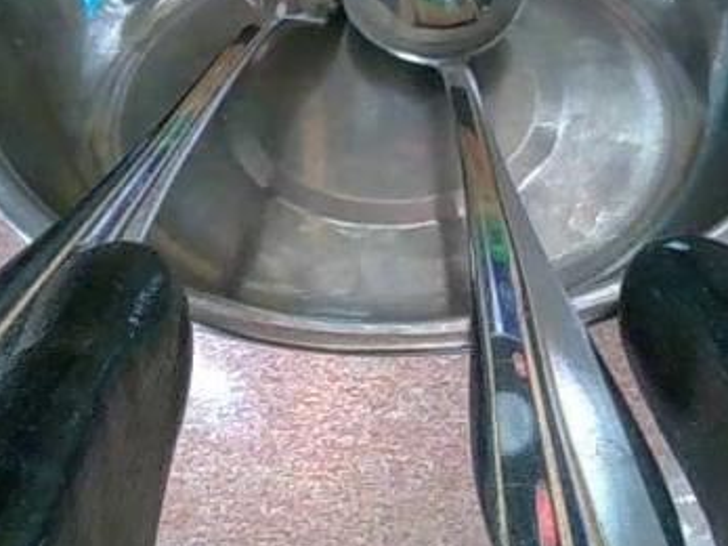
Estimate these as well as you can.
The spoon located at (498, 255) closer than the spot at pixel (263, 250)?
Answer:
yep
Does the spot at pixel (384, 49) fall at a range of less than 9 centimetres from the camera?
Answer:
nope
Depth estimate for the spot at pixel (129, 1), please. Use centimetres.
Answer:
18.8 centimetres
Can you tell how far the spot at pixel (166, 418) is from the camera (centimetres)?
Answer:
9.1 centimetres
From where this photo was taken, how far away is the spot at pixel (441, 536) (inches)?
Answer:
5.1 inches
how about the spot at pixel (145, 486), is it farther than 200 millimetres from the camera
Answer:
nope
